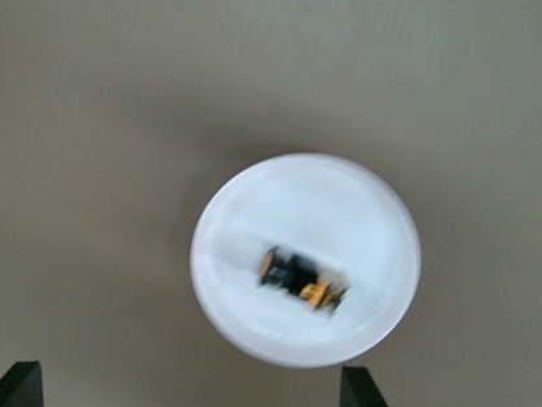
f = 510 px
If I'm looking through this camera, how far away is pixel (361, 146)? 16.3 inches
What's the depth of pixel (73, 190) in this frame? 17.4 inches
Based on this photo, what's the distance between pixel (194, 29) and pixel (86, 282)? 9.8 inches
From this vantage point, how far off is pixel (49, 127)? 16.9 inches
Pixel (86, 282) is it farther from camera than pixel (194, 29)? Yes
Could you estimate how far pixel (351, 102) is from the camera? 16.0 inches
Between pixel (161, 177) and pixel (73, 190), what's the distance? 3.3 inches
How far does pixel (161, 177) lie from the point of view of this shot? 17.0 inches
